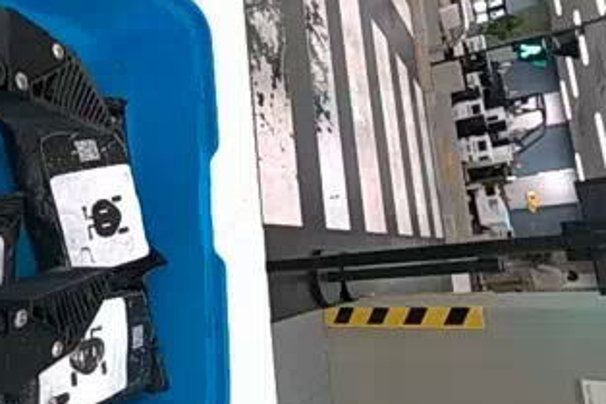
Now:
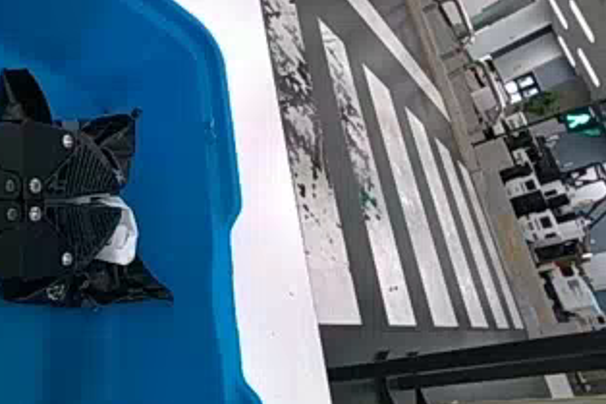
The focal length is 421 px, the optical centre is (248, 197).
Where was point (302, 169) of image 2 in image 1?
[262, 77]
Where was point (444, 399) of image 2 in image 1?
[364, 290]
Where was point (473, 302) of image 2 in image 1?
[404, 213]
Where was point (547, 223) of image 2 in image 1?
[483, 146]
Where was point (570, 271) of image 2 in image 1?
[492, 191]
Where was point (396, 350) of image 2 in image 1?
[329, 249]
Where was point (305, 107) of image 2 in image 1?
[272, 12]
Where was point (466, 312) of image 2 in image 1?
[395, 221]
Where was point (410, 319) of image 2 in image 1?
[345, 224]
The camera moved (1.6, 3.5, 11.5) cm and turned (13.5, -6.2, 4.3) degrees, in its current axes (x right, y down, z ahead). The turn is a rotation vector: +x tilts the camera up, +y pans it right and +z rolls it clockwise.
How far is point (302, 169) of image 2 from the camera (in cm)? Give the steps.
Match in image 1: (262, 77)
Lens distortion: small
Corrected for the turn = (262, 77) rotated by (-13.5, 6.2, -4.3) degrees = (302, 176)
Shift in y = 176 - 169 = 7 px, too small to triangulate
Depth ≈ 207.8 cm
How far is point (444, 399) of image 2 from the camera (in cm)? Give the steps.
Match in image 1: (364, 290)
Lens distortion: small
Corrected for the turn = (364, 290) rotated by (-13.5, 6.2, -4.3) degrees = (439, 396)
Shift in x = 439 - 444 = -5 px, too small to triangulate
Depth ≈ 238.7 cm
